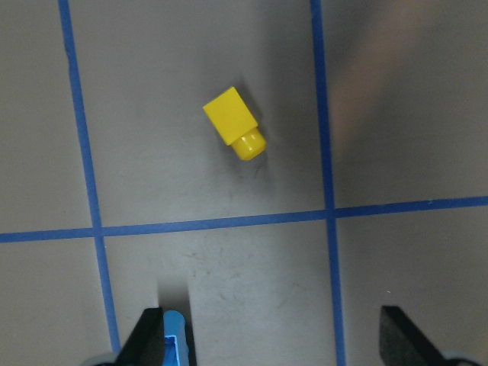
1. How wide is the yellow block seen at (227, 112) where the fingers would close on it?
~3.0 cm
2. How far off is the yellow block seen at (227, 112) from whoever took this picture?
~28.5 cm
